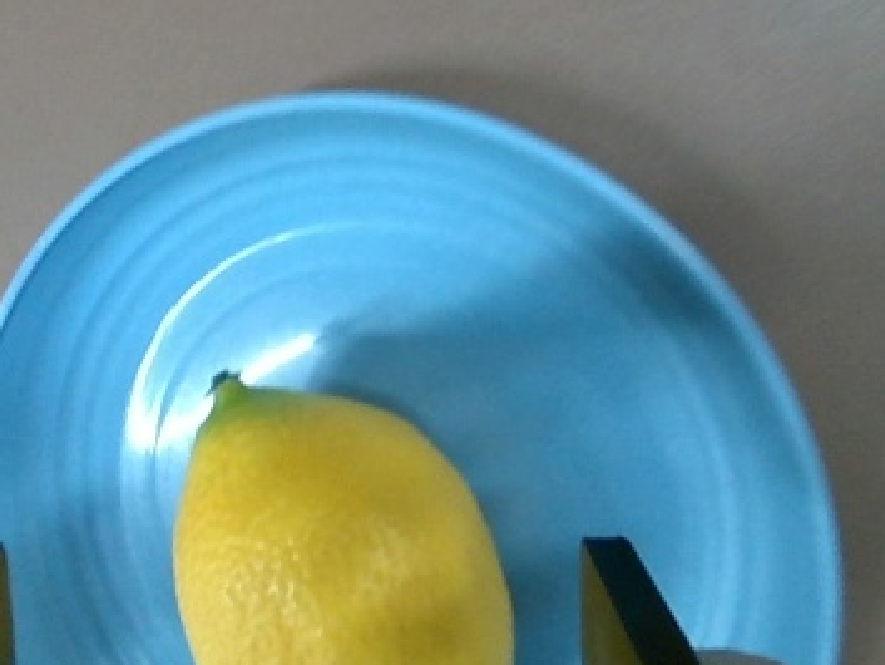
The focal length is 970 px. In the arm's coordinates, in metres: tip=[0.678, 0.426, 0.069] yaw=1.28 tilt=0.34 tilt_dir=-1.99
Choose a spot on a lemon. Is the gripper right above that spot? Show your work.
Lemon: at (344, 585)
Spot straight below the gripper: (308, 541)
Error right in the image ≈ 0.006 m
Error up in the image ≈ -0.007 m
Image right, in the arm's axes = (cos(yaw), sin(yaw)) = (cos(1.28), sin(1.28)) = (0.287, 0.958)
Image up, in the arm's axes = (-sin(yaw), cos(yaw)) = (-0.958, 0.287)
Move = error right × image right + error up × image up = 0.006 × (0.287, 0.958) + (-0.007) × (-0.958, 0.287) = (0.008, 0.004) m
Target = tip + move = (0.678, 0.426) + (0.008, 0.004) = (0.686, 0.430) m
Length of the move = √(0.008² + 0.004²) = 0.009 m
Lined up (within 0.02 m)? 0.009 < 0.02, so yes
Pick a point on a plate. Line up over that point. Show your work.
Plate: at (633, 350)
Spot straight below the gripper: (308, 541)
Error right in the image ≈ 0.052 m
Error up in the image ≈ 0.026 m
Image right, in the arm's axes = (cos(yaw), sin(yaw)) = (cos(1.28), sin(1.28)) = (0.287, 0.958)
Image up, in the arm's axes = (-sin(yaw), cos(yaw)) = (-0.958, 0.287)
Move = error right × image right + error up × image up = 0.052 × (0.287, 0.958) + 0.026 × (-0.958, 0.287) = (-0.010, 0.057) m
Target = tip + move = (0.678, 0.426) + (-0.010, 0.057) = (0.668, 0.483) m
Length of the move = √((-0.010)² + 0.057²) = 0.058 m
Lined up before moving (within 0.02 m)? 0.058 ≥ 0.02, so no
